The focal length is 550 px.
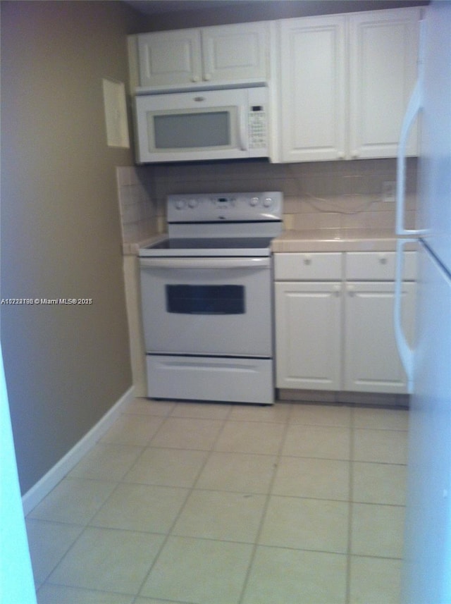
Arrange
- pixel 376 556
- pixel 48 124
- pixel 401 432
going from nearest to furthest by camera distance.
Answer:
pixel 376 556, pixel 48 124, pixel 401 432

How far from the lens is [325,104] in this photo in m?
3.02

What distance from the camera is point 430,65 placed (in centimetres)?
111

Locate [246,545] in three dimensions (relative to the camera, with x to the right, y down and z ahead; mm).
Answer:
(79, 894, 2014)

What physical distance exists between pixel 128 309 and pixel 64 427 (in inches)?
35.1

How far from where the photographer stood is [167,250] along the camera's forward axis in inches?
121

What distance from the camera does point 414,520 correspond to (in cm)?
123

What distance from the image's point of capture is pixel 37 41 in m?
2.28

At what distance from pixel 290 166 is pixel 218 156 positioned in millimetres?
540

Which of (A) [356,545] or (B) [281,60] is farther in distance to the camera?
(B) [281,60]

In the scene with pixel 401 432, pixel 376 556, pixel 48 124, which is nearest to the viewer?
pixel 376 556

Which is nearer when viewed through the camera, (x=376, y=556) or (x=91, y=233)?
(x=376, y=556)

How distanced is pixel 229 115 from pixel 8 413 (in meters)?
2.53

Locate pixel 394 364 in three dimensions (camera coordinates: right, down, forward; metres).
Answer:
(0.92, 0.33, 2.97)

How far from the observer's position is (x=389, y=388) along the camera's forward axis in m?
3.00

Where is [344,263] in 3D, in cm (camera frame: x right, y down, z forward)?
(63, -21, 291)

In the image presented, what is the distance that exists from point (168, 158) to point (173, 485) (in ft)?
5.95

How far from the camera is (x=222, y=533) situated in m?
2.09

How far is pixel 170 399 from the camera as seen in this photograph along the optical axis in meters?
3.31

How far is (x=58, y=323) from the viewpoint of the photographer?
2457mm

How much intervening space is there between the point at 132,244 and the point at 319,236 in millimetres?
1071

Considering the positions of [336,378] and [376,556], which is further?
[336,378]

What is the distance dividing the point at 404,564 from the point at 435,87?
116 centimetres
